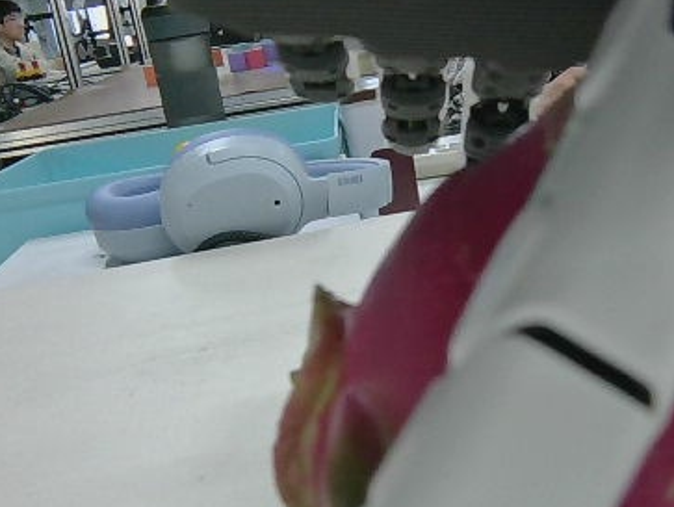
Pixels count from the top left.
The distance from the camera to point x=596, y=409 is 62 mm.
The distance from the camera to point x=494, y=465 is 62 mm.
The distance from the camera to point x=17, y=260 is 653 mm.
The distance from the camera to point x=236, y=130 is 538 mm.
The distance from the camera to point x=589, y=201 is 66 mm.
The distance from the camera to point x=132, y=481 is 276 mm.
